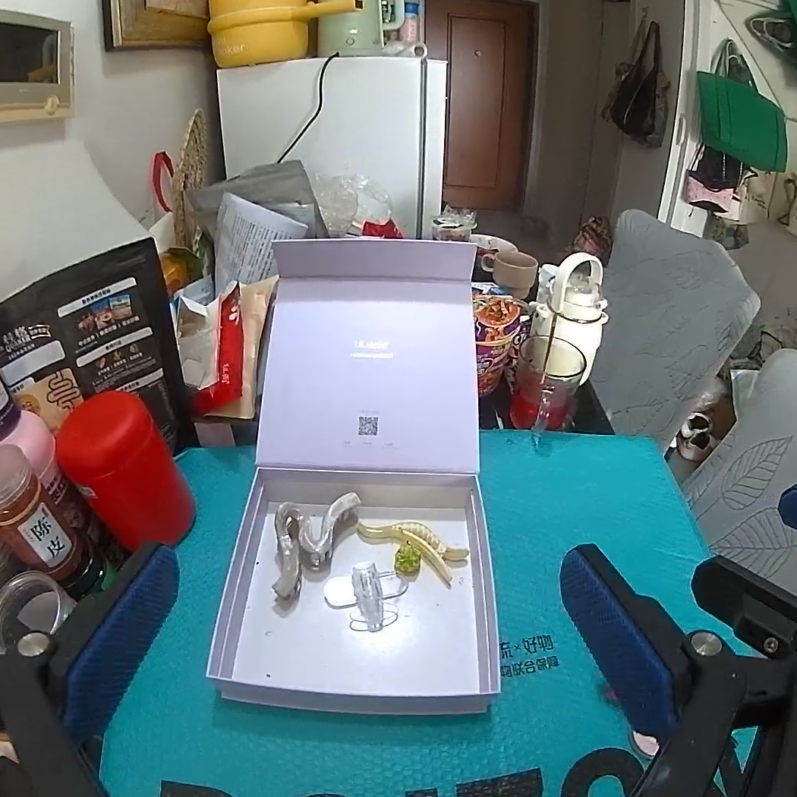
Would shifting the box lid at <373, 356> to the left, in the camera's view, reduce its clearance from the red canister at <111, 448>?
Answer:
Yes.
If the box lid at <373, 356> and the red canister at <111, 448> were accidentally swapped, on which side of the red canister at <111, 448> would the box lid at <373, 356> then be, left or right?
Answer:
Left.
